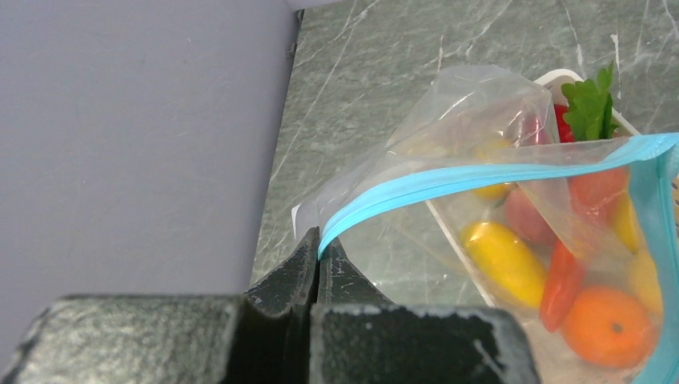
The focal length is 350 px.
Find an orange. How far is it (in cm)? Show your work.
Position in the image: (607, 331)
Endpoints: (593, 363), (629, 294)
Size in pixels = √((629 − 593)² + (363 − 294)²) = 78 px
Real size ≈ 7.3 cm
Distance = focal length × real size / size in pixels = 350 × 7.3 / 78 = 32.8 cm
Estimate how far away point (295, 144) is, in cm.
61.2
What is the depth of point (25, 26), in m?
0.320
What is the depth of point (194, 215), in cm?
50.2
